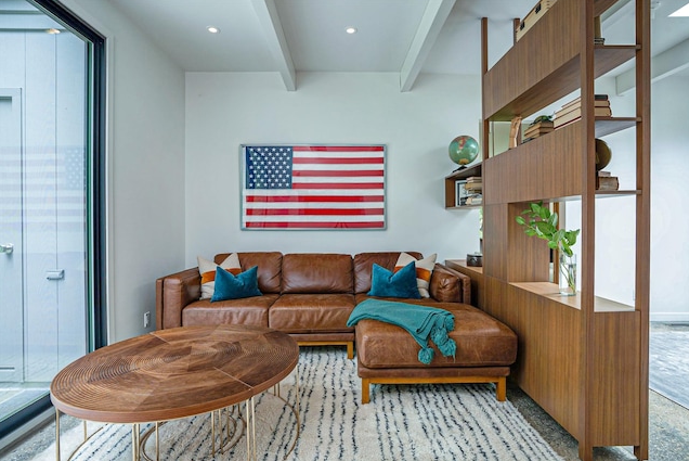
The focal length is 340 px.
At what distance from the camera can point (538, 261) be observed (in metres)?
2.37

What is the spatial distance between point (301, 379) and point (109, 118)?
2457 millimetres

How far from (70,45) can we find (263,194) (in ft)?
6.54

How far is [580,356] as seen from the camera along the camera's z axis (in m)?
1.62

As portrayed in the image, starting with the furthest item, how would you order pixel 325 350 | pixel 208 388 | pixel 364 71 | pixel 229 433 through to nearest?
pixel 364 71 → pixel 325 350 → pixel 229 433 → pixel 208 388

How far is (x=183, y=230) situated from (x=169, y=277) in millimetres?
1051

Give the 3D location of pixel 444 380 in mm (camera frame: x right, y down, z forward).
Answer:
(644, 959, 2152)

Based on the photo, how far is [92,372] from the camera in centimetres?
142

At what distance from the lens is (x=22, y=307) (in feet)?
6.51

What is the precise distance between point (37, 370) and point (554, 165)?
3.31 metres

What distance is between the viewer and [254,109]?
3834 millimetres

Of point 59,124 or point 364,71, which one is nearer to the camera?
point 59,124

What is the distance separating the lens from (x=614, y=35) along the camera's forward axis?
305 cm

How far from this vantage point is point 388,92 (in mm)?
3841

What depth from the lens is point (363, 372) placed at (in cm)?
214

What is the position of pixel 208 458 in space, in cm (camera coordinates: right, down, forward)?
(-66, 110, 162)

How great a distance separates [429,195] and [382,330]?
7.05 ft

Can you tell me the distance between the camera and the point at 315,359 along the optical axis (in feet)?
9.41

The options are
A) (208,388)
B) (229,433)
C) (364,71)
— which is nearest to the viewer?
(208,388)

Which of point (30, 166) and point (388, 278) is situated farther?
point (388, 278)

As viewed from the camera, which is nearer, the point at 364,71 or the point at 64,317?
the point at 64,317

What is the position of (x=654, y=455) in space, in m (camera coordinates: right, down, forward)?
(1.56, 1.13, 1.69)

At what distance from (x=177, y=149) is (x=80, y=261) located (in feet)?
5.43
